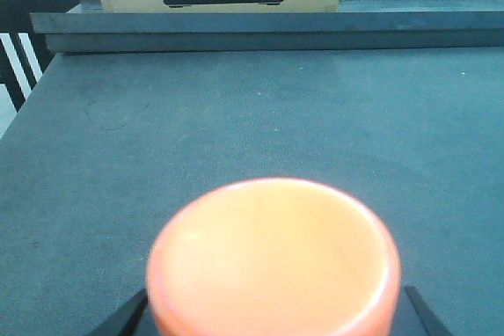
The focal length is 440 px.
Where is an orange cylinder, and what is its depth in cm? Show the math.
Pixel: (273, 264)
Endpoints: (149, 299), (397, 299)
Span in the image = 397 − 149 = 248 px
True span ≈ 4.5 cm
Depth = focal length × true span / span in the image = 440 × 4.5 / 248 = 8.0 cm
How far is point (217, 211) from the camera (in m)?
0.097
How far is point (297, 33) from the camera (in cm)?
87.0
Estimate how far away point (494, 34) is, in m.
0.907
